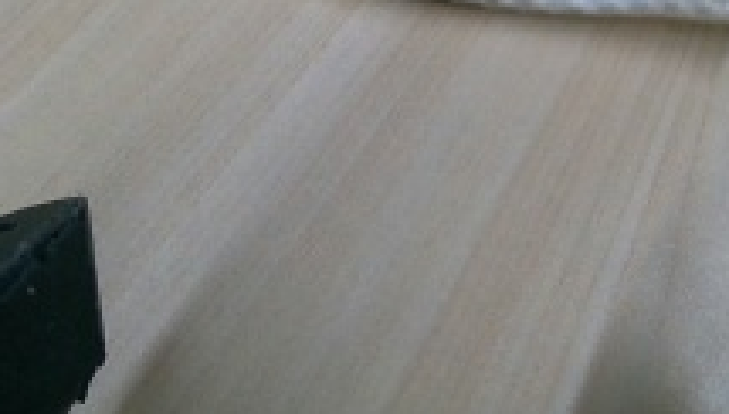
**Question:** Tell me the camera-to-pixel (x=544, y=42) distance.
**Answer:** 137 mm

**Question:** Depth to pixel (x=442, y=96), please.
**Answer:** 131 mm

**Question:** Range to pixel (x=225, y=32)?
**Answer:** 135 mm

